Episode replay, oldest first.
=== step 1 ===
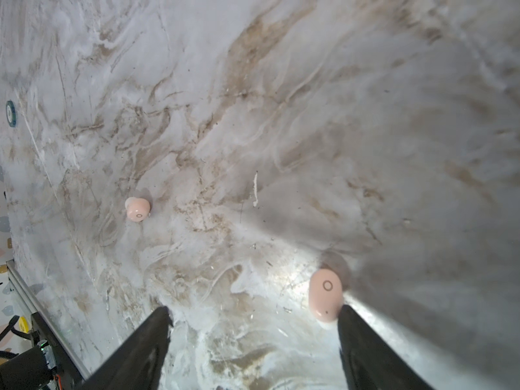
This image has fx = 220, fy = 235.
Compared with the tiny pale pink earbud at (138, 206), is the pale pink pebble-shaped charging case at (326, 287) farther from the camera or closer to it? closer
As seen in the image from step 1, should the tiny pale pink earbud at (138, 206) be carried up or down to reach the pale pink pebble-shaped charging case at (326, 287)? down
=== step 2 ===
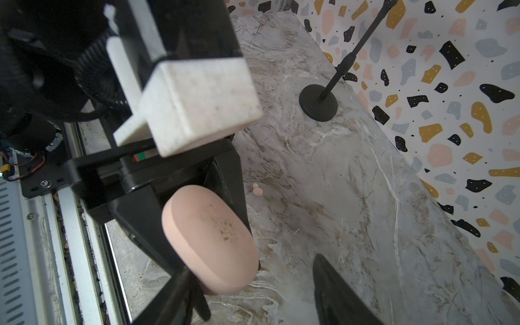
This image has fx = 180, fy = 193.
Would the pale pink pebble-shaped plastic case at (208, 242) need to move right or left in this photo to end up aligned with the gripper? right
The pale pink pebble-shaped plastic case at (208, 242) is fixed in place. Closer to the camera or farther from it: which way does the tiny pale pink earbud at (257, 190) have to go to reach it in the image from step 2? closer
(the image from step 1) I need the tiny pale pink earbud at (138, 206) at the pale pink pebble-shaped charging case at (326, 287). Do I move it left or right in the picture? right
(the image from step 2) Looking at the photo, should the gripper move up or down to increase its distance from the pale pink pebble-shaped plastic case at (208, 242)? down
